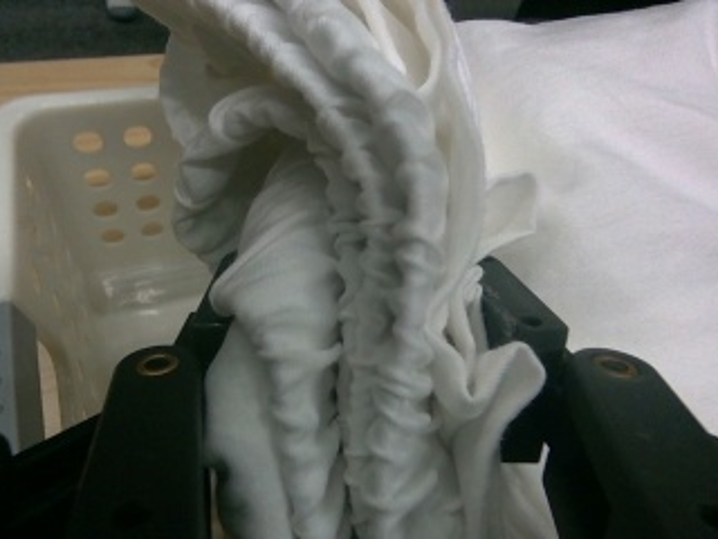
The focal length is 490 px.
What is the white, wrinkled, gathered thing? a piece of fabric
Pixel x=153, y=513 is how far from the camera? 4.6 cm
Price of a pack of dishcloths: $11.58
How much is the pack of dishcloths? $11.58
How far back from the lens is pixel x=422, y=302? 6.8 cm
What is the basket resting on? The basket is on a light wooden surface.
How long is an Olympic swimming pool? An Olympic swimming pool is 50 metres long.
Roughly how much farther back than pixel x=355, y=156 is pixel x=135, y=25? 110.0 cm
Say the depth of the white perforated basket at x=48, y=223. 14.1 cm
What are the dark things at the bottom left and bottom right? black gripper fingers
